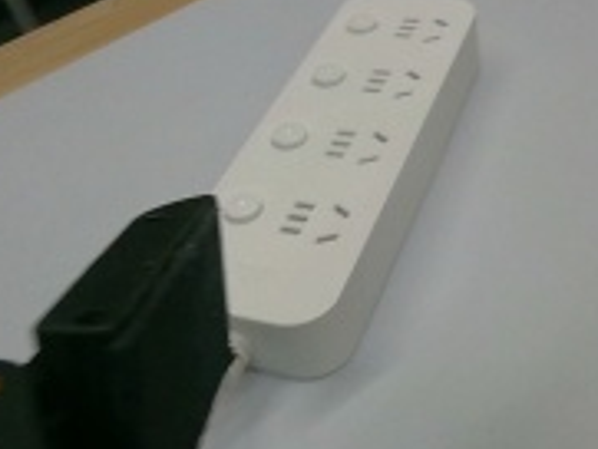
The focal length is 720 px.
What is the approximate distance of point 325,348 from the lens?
0.24 metres

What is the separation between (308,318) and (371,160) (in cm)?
7.6

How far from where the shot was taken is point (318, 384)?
0.805 feet

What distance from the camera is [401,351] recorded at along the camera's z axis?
24.7 cm

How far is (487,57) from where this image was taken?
1.185 feet

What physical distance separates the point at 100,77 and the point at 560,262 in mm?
279

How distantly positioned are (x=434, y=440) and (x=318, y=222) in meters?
0.09

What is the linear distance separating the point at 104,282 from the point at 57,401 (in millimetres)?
15

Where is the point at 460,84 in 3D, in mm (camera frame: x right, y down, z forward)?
(75, -64, 328)

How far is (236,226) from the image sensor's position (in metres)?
0.27

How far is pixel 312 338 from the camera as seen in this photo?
0.23 metres

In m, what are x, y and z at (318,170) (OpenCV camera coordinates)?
(0.009, -0.021, 0.279)

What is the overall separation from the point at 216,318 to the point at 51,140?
308mm

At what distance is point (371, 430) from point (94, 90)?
0.27m

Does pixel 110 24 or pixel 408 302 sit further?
pixel 110 24

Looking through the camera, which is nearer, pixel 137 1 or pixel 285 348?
pixel 285 348

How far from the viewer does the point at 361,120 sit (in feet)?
0.97

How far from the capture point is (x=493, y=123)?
0.32 meters

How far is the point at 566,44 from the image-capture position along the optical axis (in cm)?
35.6

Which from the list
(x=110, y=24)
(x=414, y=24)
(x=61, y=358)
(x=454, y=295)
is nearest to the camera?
(x=61, y=358)

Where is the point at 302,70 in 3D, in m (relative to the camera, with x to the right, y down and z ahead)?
(0.003, -0.068, 0.331)

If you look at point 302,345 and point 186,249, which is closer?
point 186,249

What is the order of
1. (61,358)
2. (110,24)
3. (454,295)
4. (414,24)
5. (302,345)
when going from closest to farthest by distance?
(61,358)
(302,345)
(454,295)
(414,24)
(110,24)
